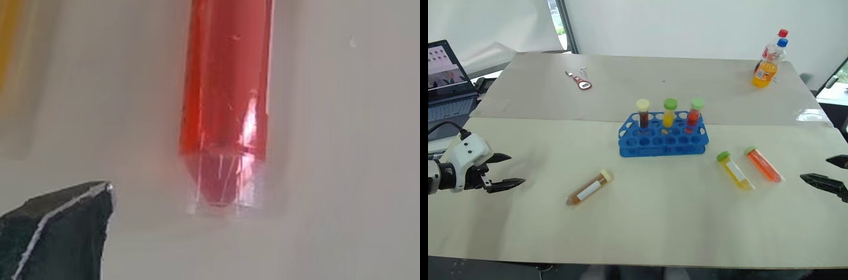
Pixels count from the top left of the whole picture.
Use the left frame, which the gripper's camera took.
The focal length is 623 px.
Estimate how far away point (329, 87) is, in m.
0.241
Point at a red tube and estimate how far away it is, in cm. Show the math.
Location: (230, 49)
Edge pixels: (188, 32), (271, 38)
Size in the image = sqrt((271 - 188)**2 + (38 - 32)**2) = 83 px
True size ~ 2.9 cm
Depth = focal length * true size / size in the image = 623 * 2.9 / 83 = 21.8 cm
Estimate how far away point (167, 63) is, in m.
0.229
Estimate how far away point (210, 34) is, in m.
0.210
